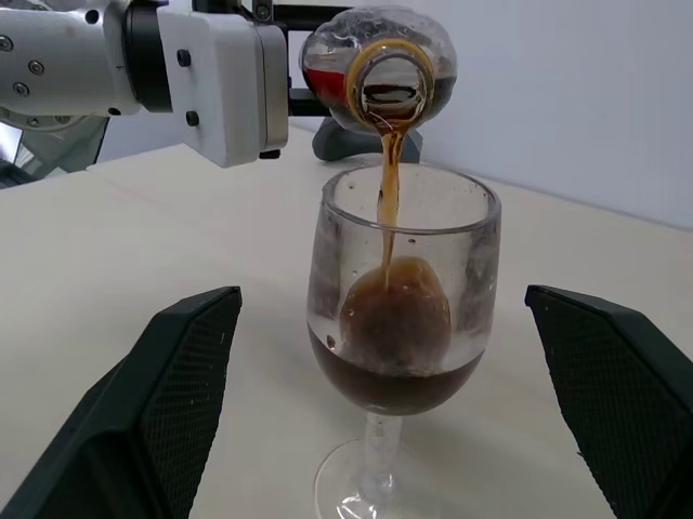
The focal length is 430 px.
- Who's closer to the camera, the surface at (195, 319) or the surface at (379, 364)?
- The surface at (195, 319)
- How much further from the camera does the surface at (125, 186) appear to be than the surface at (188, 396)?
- 18.7 in
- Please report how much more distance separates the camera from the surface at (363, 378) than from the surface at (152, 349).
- 3.3 in
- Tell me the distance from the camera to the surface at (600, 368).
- 3.0 in
